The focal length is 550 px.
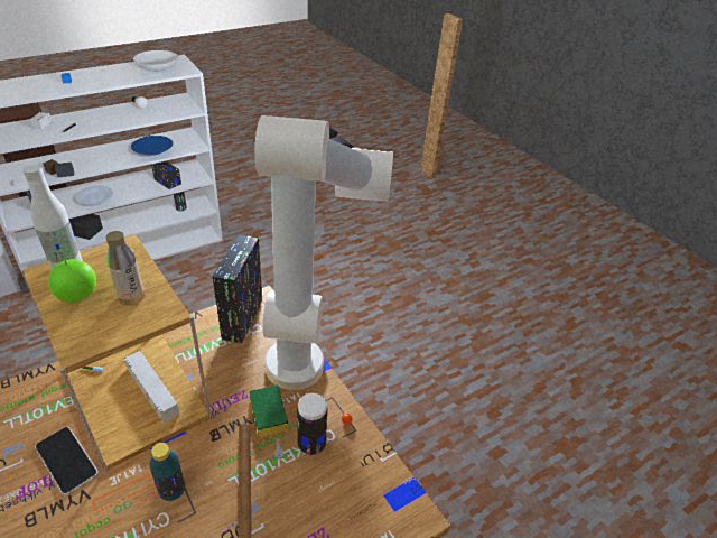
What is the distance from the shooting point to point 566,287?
2.66 m

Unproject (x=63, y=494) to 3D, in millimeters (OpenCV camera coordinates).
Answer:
(-581, 444, 1049)

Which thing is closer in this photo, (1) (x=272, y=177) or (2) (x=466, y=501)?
(1) (x=272, y=177)

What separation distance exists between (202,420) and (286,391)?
0.20 meters

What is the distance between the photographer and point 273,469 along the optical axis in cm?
113.0

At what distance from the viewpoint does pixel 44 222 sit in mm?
976

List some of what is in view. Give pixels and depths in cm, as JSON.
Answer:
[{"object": "box", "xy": [238, 288], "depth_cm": 128.2}, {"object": "sponge", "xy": [268, 410], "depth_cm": 120.1}, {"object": "bottle", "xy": [123, 269], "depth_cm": 96.4}]

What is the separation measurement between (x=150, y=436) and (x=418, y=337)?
4.534 ft

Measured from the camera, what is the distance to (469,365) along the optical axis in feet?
7.35

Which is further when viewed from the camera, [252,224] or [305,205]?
[252,224]

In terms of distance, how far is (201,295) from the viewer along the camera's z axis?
2.45 meters

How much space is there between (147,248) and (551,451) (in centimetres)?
201.2

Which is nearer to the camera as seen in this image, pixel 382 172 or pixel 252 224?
pixel 382 172

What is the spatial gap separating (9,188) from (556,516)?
2.31m

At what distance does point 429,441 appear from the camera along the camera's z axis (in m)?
1.96

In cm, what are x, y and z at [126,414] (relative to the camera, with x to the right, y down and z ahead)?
(-51.5, 32.1, 118.7)

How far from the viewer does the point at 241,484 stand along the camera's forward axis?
1.07m

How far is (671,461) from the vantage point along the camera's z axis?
1968 millimetres
